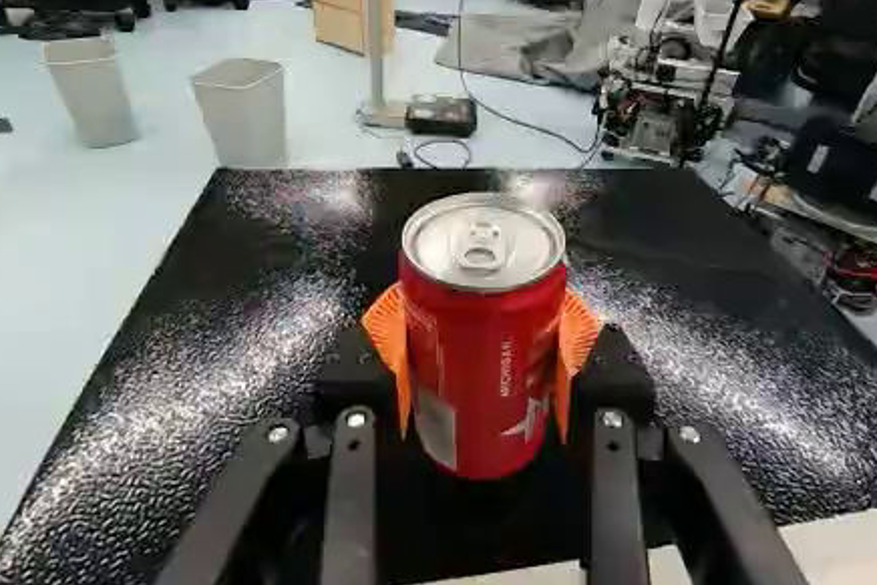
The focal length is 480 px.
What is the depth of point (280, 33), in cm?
371.6
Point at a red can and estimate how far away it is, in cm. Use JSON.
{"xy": [487, 372], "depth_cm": 17.0}
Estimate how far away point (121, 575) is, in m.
0.182
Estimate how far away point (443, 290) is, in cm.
15.3
